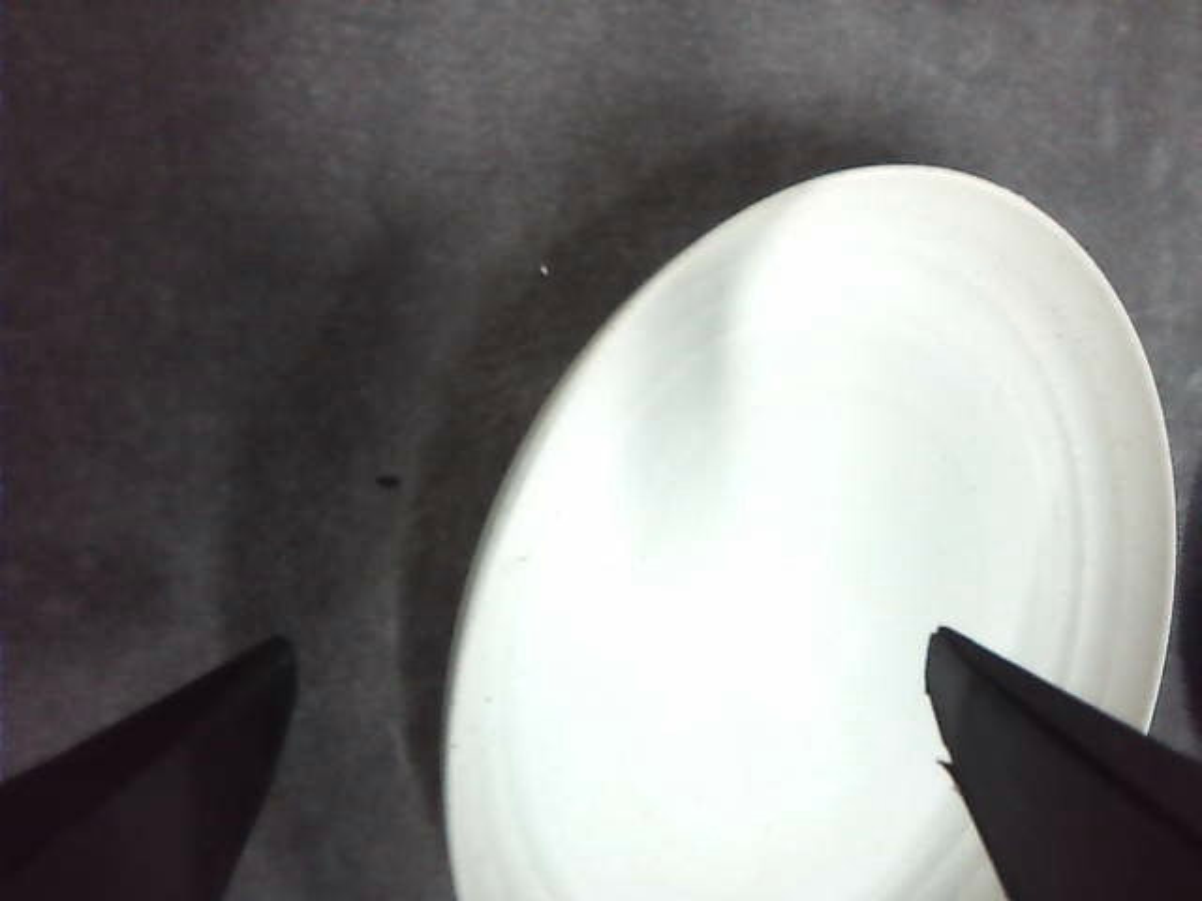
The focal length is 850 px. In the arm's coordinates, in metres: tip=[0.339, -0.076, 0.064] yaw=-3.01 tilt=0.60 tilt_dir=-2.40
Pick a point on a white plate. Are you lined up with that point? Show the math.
White plate: at (870, 423)
Spot straight below the gripper: (524, 610)
Gap right in the picture ≈ 0.091 m
Gap up in the picture ≈ 0.033 m
Picture right, in the arm's axes = (cos(yaw), sin(yaw)) = (cos(-3.01), sin(-3.01)) = (-0.991, -0.131)
Picture up, in the arm's axes = (-sin(yaw), cos(yaw)) = (0.131, -0.991)
Move = gap right × picture right + gap up × picture up = 0.091 × (-0.991, -0.131) + 0.033 × (0.131, -0.991) = (-0.086, -0.045) m
New position = tip + move = (0.339, -0.076) + (-0.086, -0.045) = (0.253, -0.121) m
Length of the move = √((-0.086)² + (-0.045)²) = 0.097 m
Lined up (within 0.02 m)? 0.097 ≥ 0.02, so no
